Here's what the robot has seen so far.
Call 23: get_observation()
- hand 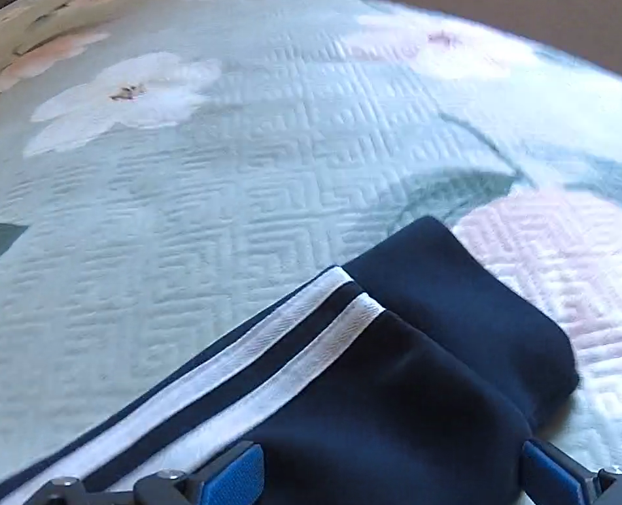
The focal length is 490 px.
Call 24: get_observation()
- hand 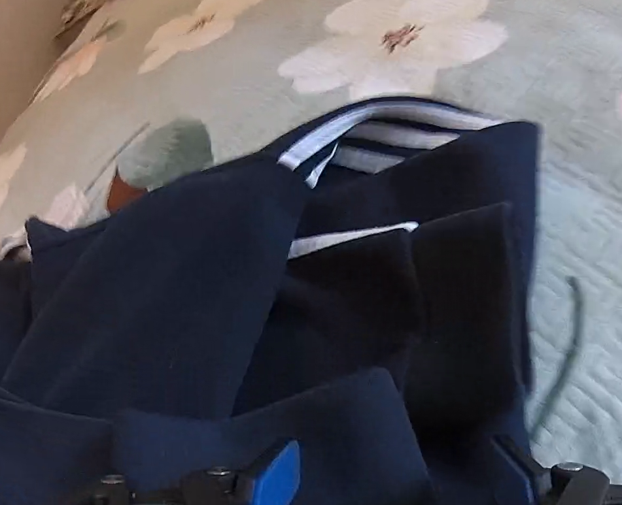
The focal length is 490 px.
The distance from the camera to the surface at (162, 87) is 0.57 metres.
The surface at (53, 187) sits 0.57 metres from the camera.
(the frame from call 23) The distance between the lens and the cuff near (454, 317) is 0.17 metres.
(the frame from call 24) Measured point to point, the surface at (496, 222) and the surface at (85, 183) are 0.50 metres apart.
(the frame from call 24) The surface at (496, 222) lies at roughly 0.17 metres from the camera.
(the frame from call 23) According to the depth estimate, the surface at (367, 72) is 0.38 metres from the camera.
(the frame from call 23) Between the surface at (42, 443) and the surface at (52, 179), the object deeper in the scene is the surface at (52, 179).
